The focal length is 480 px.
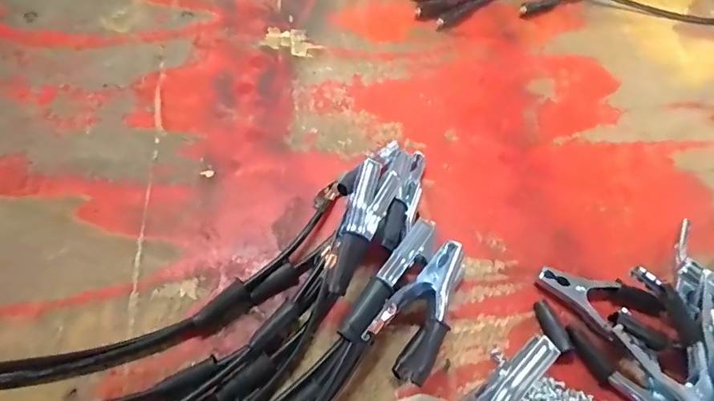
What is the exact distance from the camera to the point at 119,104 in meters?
0.673

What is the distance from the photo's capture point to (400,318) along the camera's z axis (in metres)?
0.537

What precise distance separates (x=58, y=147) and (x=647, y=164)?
795mm

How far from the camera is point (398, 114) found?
0.700 metres

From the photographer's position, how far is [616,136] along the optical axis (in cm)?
70.3

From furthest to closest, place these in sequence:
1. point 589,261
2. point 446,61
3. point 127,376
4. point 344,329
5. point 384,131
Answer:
point 446,61 > point 384,131 > point 589,261 > point 127,376 > point 344,329

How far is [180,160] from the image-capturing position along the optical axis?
2.062 ft

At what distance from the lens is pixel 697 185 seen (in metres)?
0.663

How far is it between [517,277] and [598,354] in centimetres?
11.6

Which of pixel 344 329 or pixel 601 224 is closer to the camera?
pixel 344 329

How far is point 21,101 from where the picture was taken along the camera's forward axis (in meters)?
0.650

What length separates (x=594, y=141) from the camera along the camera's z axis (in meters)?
0.694

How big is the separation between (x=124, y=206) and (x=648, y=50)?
85.4 cm

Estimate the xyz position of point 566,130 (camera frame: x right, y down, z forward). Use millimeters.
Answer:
(305, -102, 701)

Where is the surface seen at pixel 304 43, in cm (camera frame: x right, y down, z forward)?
(-8.3, -24.8, 76.3)

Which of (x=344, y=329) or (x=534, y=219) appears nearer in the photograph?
(x=344, y=329)

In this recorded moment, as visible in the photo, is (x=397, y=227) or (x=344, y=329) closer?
(x=344, y=329)

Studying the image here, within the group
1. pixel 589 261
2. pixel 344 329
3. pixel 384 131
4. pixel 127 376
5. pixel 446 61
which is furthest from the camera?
pixel 446 61

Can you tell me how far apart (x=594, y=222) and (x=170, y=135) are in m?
0.575

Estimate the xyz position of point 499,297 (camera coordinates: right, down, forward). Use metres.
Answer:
(0.165, 0.112, 0.559)

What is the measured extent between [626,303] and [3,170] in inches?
30.29

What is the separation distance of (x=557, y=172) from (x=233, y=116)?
0.456 m

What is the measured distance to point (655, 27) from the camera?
2.769 feet
